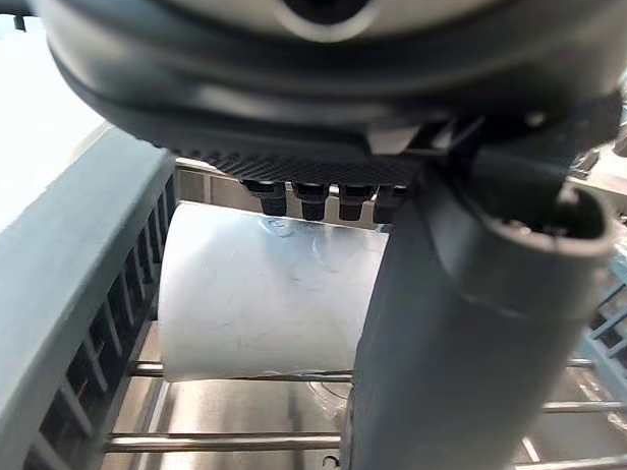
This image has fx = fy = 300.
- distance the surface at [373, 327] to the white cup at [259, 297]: 2 inches
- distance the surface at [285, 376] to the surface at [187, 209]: 3 inches
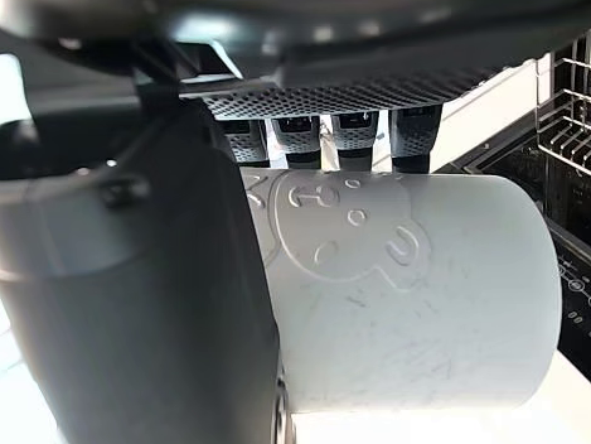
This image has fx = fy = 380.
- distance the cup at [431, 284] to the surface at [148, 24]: 3 inches
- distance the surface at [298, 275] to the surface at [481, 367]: 2 inches
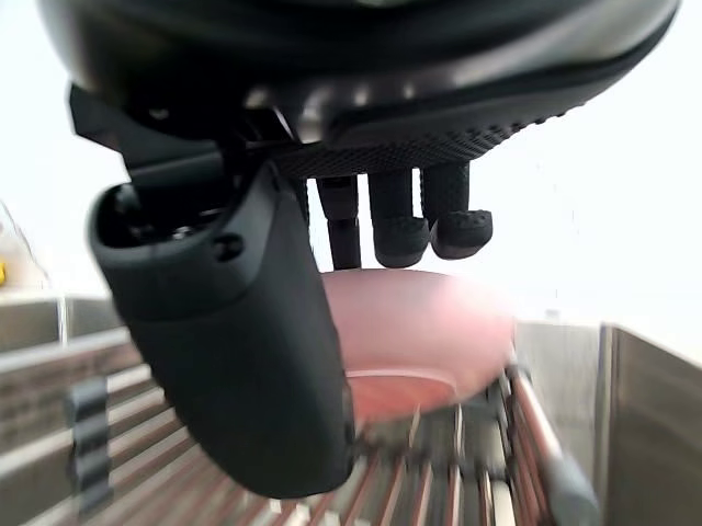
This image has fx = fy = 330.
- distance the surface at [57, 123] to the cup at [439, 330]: 32 inches
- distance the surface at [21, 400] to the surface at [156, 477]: 3 inches
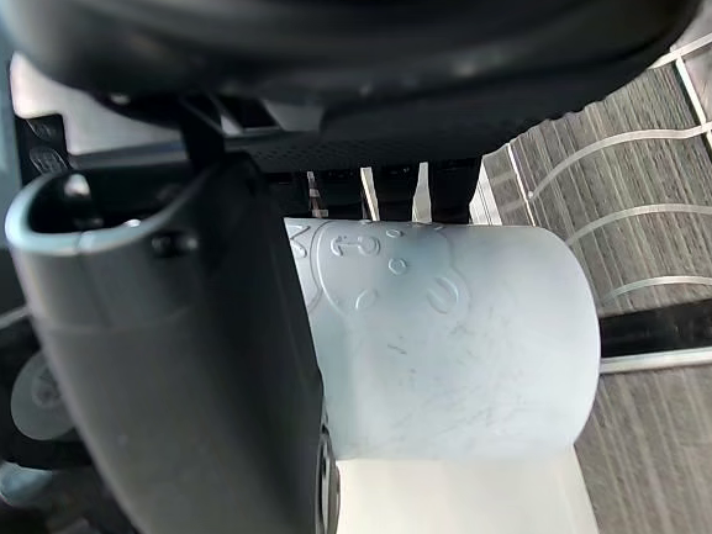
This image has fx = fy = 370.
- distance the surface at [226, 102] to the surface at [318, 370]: 2 inches
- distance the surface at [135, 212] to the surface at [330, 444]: 2 inches
